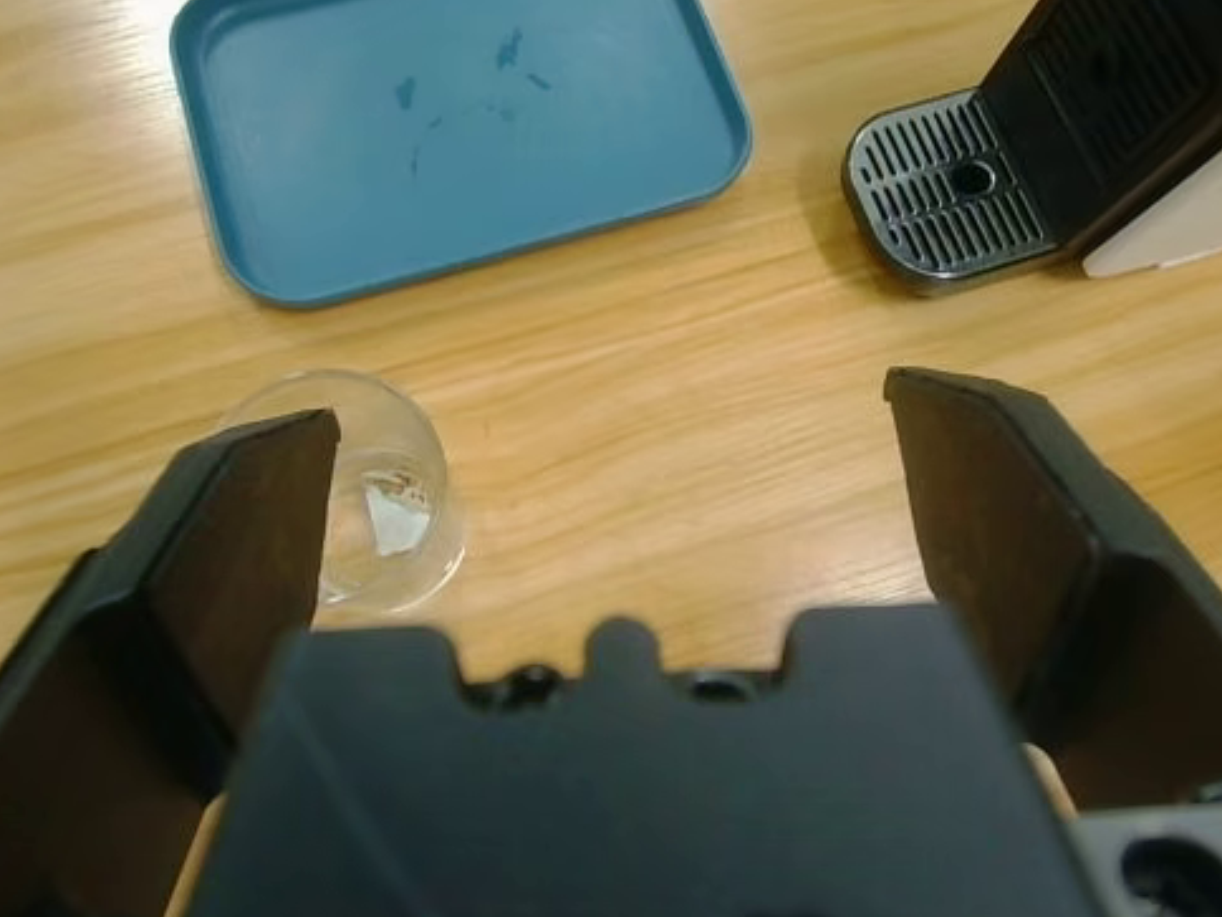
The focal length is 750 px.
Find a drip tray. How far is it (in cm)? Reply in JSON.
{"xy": [940, 203], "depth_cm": 31.9}
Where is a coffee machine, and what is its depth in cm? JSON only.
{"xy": [1185, 104], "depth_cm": 24.6}
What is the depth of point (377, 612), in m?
0.288
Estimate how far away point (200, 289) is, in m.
0.318
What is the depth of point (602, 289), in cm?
32.8
